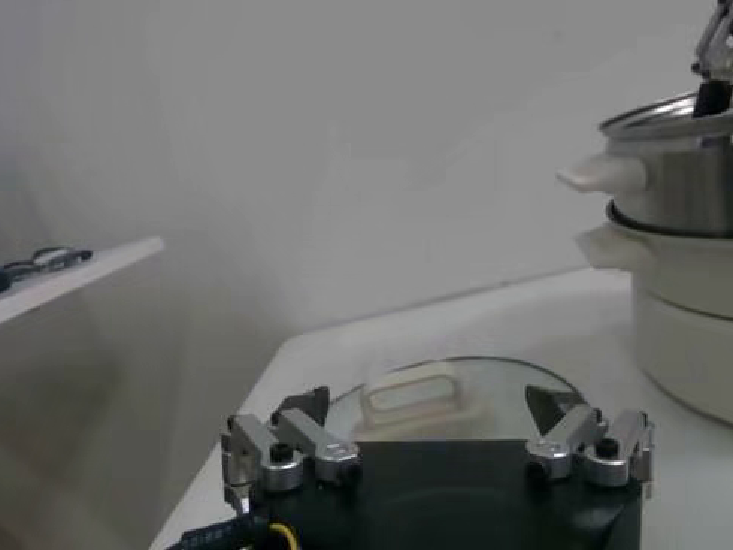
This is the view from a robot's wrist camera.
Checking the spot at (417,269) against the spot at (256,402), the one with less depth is the spot at (256,402).
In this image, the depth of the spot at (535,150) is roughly 67 cm.
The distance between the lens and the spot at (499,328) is 60 cm.
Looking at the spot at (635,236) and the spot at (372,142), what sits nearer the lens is the spot at (635,236).
